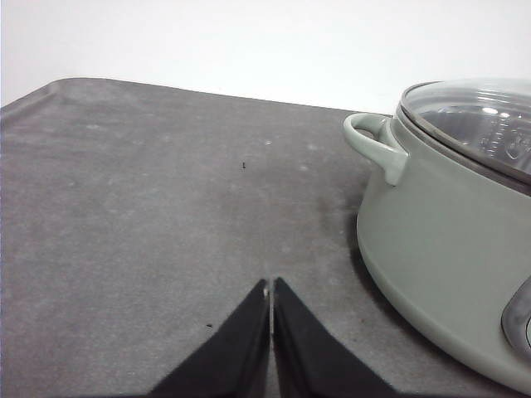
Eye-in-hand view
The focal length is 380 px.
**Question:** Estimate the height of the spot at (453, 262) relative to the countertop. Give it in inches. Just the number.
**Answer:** 3.2

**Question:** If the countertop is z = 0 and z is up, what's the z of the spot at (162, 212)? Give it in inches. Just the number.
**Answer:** 0.0

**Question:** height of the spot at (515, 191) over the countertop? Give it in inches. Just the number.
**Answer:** 5.3

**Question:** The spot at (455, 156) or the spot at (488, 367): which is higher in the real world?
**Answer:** spot at (455, 156)

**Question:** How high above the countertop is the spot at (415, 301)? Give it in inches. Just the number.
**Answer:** 1.6

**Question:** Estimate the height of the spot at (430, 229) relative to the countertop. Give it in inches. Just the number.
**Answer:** 3.6

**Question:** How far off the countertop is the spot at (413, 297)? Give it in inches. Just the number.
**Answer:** 1.7

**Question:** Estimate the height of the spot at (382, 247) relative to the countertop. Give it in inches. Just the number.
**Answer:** 2.2

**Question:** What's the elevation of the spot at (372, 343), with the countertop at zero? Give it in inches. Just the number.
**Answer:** 0.0

